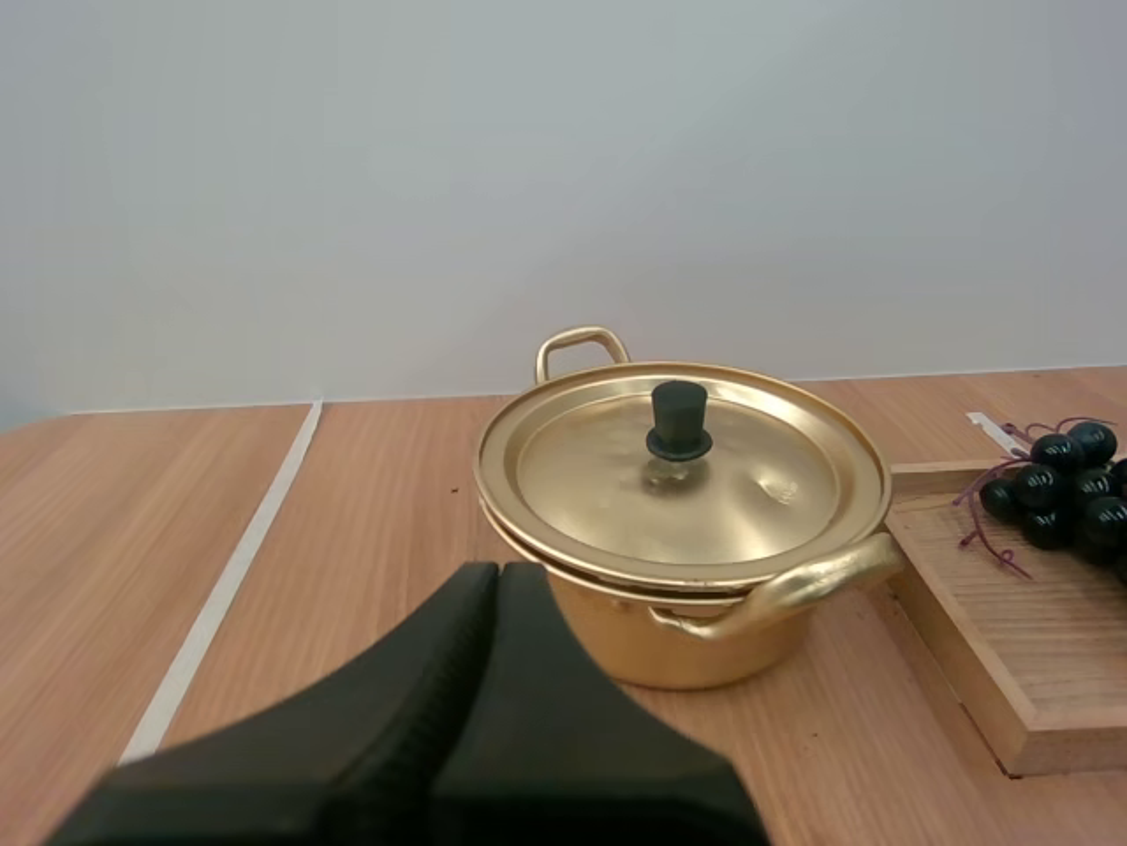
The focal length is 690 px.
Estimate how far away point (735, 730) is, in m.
0.26
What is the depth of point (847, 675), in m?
0.28
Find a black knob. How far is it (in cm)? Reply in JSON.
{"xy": [678, 422], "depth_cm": 27.5}
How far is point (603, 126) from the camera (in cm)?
41.0
